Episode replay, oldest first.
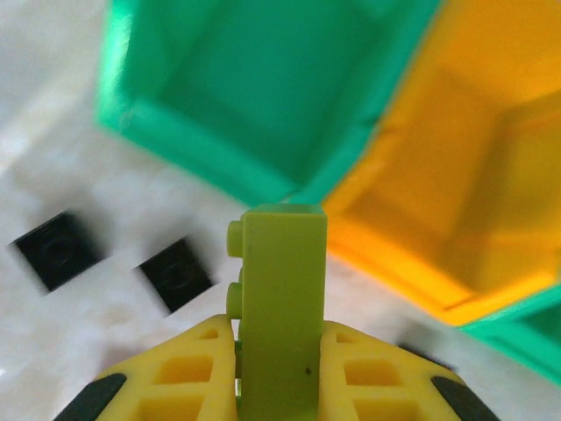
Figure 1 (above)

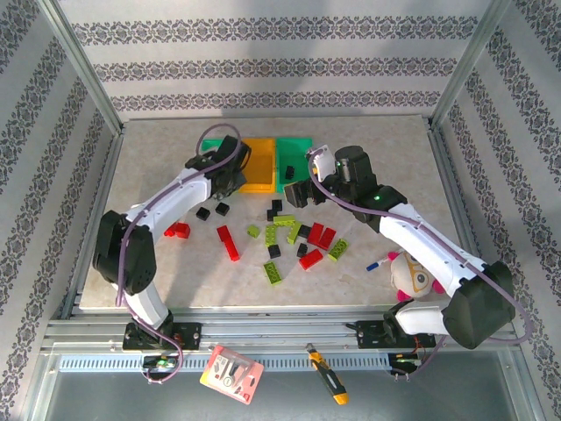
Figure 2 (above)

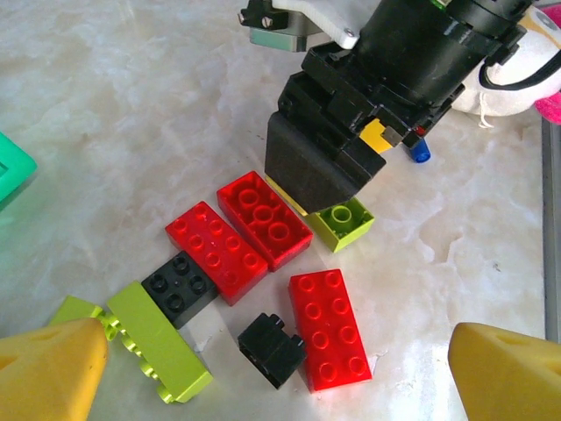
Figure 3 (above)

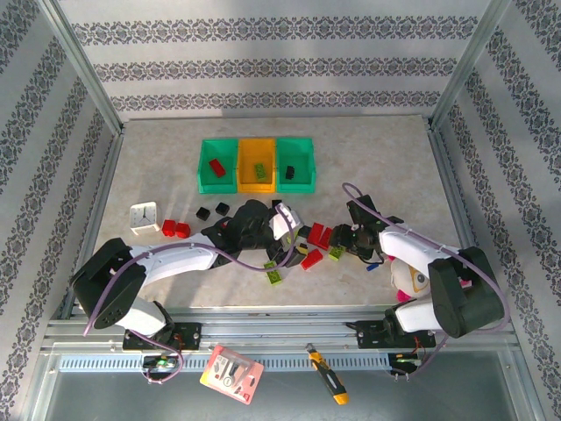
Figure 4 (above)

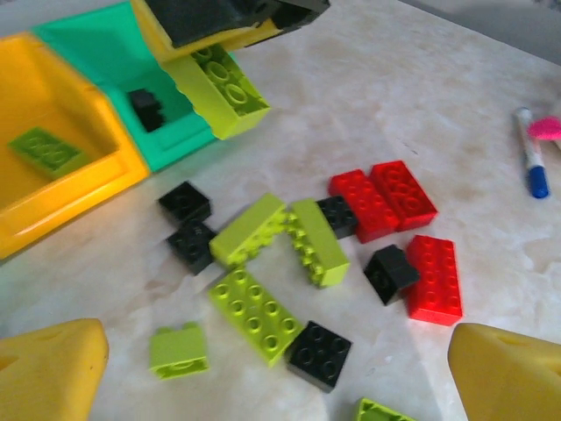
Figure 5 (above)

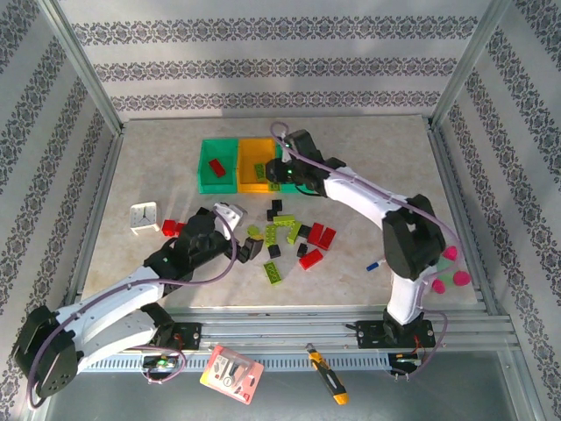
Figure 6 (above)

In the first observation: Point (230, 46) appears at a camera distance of 22.0 centimeters.
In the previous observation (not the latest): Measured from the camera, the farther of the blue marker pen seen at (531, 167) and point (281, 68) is point (281, 68).
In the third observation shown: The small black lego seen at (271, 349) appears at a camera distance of 17.3 centimeters.
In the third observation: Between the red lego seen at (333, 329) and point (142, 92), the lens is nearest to the red lego seen at (333, 329).
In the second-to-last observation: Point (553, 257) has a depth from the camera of 29.1 centimeters.
